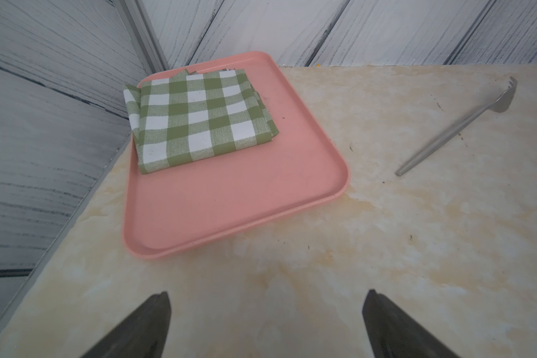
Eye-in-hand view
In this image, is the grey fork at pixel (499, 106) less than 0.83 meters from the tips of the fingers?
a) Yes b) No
a
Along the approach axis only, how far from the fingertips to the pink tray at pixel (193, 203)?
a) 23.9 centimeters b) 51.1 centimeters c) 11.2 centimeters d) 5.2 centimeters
c
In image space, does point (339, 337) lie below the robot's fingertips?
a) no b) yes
b
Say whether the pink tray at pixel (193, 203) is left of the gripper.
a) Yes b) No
a
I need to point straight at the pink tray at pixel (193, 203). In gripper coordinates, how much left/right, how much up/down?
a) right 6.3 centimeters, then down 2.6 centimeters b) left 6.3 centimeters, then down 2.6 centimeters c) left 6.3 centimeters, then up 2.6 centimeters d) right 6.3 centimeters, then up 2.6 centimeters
b
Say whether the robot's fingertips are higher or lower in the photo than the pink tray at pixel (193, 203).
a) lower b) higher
a
